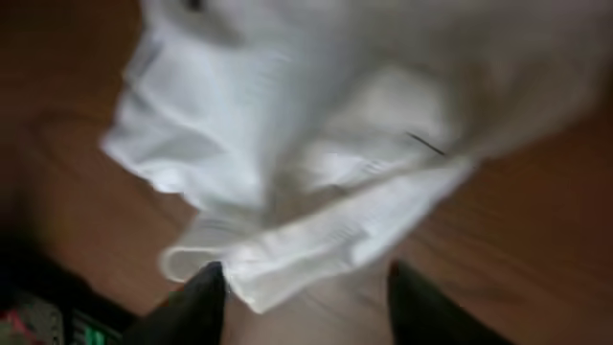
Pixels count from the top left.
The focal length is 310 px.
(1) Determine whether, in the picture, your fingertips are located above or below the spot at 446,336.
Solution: Above
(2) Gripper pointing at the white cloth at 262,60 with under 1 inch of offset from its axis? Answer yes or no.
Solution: No
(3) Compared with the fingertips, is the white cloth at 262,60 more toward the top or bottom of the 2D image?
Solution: Top
